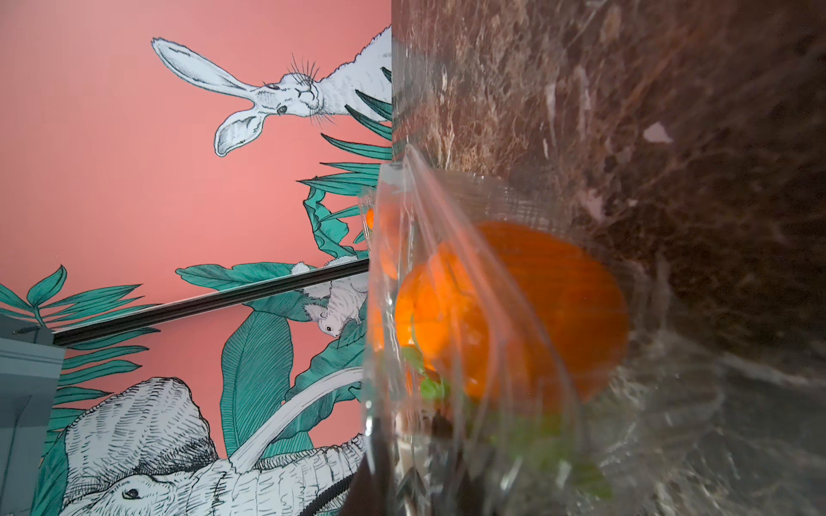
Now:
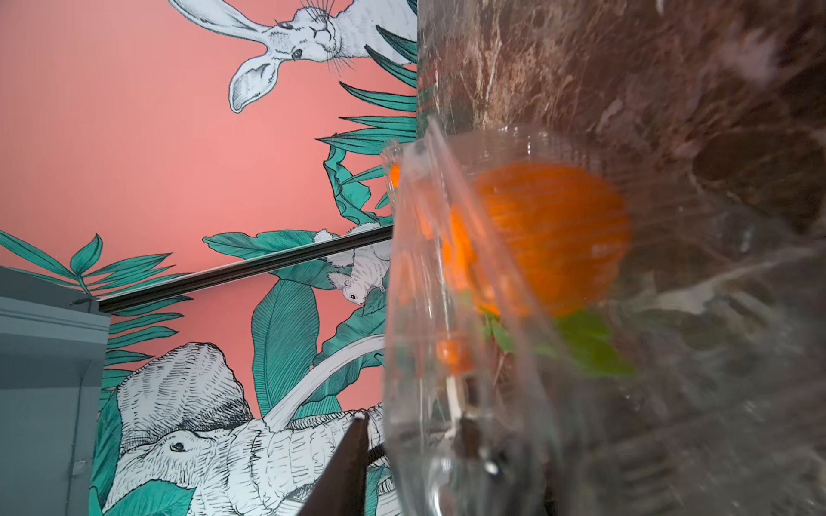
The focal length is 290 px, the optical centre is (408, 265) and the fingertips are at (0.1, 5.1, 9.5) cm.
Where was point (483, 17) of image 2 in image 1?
[441, 110]
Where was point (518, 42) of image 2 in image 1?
[466, 140]
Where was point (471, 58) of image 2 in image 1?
[433, 136]
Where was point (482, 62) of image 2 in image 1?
[441, 143]
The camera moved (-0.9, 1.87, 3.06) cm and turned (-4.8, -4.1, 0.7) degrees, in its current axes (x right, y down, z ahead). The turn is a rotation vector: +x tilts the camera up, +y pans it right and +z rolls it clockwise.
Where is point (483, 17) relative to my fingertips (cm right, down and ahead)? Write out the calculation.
In image 1: (441, 110)
Lens distortion: small
Without the rotation = (441, 110) rotated by (4.8, 4.1, -0.7) degrees = (462, 75)
Shift in y = 75 - 17 = 58 px
Pixels from centre = 75 - 265 = -190 px
Depth = (focal length · move down - pixels from centre · move ahead) / shift = (290 · 1.87 - (-190) · 3.06) / 58 = (542.3 - (-581.4)) / 58 = 1123.7 / 58 = 19.4 cm
Right of the camera ≈ 5.0 cm
Down from the camera ≈ -15.5 cm
From the fingertips = (right, down, depth) - fingertips = (5.0, -15.5, 19.4) - (0.1, 5.1, 9.5) = (4.9, -20.6, 9.9) cm
Would the fingertips close on that exact spot? no
